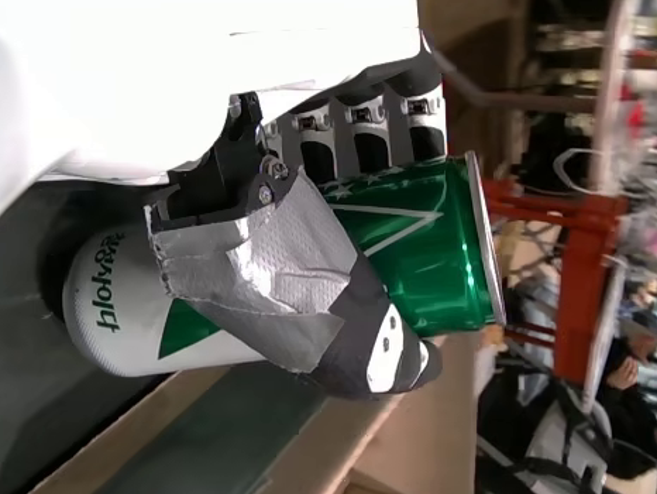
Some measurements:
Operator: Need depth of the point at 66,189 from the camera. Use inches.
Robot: I'd say 7.4 in.
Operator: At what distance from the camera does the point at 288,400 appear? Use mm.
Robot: That's 219 mm.
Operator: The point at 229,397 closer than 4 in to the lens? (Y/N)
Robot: N.
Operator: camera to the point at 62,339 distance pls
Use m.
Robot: Close to 0.196 m.
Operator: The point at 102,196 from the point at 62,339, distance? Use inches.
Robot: Roughly 2.0 in in a straight line.
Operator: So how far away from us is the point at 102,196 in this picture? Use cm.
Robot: Somewhere near 19.9 cm.
